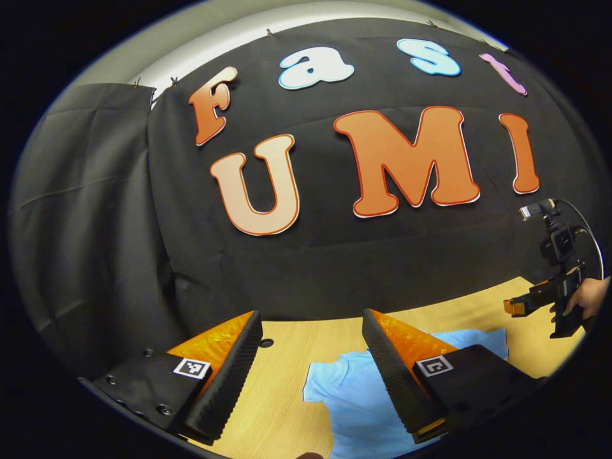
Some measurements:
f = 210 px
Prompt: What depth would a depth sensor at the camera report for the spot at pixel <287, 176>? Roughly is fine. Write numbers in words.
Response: Twenty-one inches

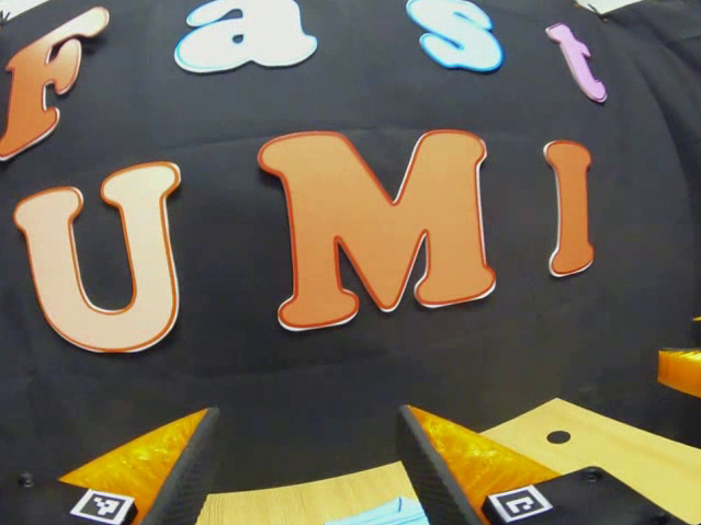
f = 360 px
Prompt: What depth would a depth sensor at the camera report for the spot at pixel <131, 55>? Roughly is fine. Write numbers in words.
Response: Sixteen inches

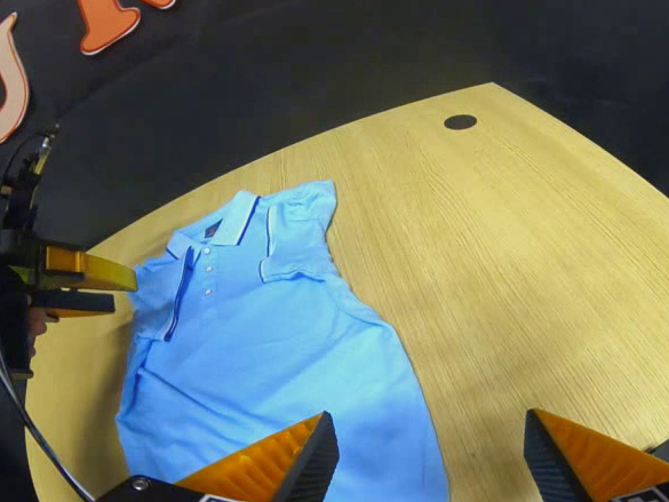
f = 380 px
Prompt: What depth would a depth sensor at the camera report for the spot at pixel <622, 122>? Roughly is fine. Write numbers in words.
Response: Twenty-one inches

